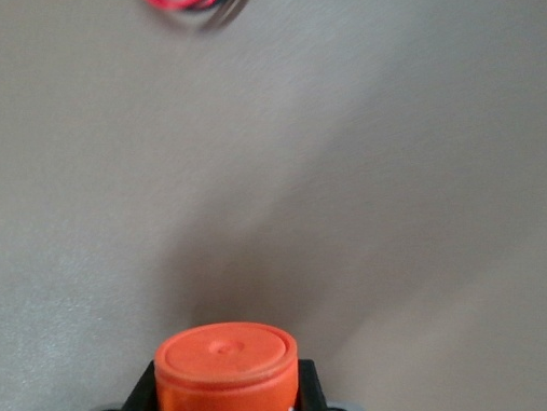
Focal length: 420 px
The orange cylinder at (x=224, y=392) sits eleven centimetres from the camera.
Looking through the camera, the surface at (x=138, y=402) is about twelve centimetres away.
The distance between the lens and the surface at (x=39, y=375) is seventeen centimetres.
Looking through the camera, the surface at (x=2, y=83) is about fifteen centimetres away.
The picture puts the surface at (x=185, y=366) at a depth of twelve centimetres.
